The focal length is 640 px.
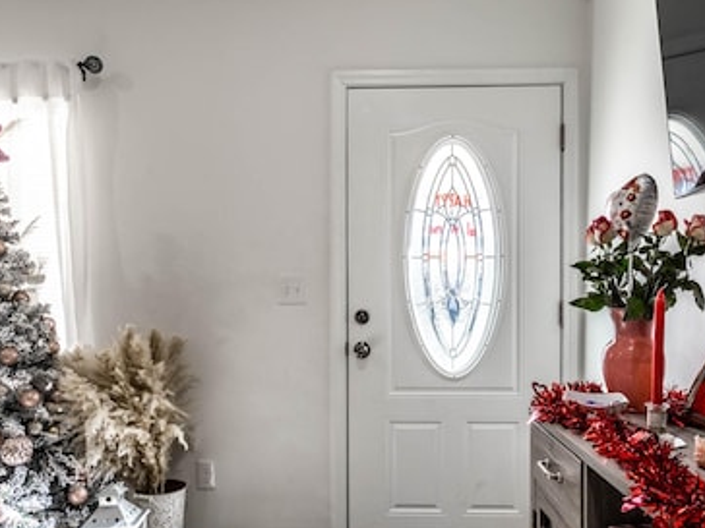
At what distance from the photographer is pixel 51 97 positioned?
2946mm

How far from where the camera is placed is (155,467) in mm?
2552

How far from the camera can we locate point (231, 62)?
2980 millimetres

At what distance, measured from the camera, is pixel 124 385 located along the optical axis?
250cm

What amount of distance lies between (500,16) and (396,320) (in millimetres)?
1411

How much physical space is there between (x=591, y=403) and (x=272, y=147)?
1945mm

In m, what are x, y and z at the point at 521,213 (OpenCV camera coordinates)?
(0.75, -0.22, 2.82)

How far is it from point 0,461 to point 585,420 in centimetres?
198

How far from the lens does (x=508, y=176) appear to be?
2.84 m

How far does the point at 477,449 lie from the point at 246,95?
188 centimetres

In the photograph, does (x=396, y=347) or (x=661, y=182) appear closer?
(x=661, y=182)

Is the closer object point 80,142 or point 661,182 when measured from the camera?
point 661,182

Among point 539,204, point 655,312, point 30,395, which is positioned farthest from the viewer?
point 539,204

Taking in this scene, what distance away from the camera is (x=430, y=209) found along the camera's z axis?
2863 mm

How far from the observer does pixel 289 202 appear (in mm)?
2927

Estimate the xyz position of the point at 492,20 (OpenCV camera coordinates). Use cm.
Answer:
(62, -106, 288)

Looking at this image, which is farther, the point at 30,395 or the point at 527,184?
the point at 527,184

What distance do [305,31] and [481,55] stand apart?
79 centimetres

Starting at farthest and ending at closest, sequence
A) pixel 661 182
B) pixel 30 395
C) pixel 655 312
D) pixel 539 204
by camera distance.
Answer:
1. pixel 539 204
2. pixel 30 395
3. pixel 661 182
4. pixel 655 312

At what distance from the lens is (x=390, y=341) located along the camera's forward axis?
2839mm

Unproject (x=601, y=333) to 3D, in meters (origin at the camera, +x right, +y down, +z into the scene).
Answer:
(1.01, 0.28, 2.54)

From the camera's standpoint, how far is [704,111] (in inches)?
57.2

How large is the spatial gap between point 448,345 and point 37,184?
1.93 metres
